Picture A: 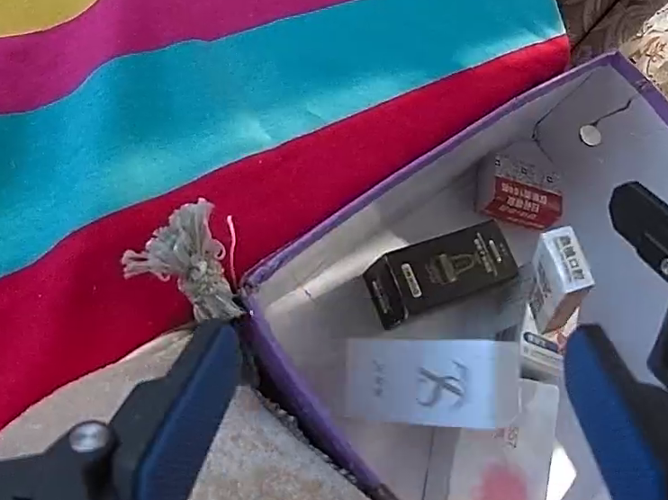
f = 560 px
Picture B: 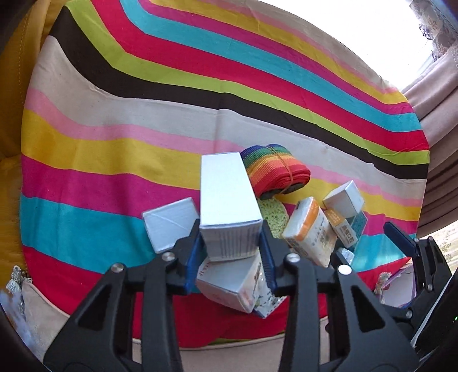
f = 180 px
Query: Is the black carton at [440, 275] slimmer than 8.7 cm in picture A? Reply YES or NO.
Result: YES
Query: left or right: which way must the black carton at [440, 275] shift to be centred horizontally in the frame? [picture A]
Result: Left
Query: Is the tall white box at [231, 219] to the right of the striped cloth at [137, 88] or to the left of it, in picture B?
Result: Right
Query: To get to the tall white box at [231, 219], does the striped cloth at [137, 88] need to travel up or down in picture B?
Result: Down
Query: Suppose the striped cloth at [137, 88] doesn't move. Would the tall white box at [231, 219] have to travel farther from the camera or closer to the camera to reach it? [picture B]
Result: Farther
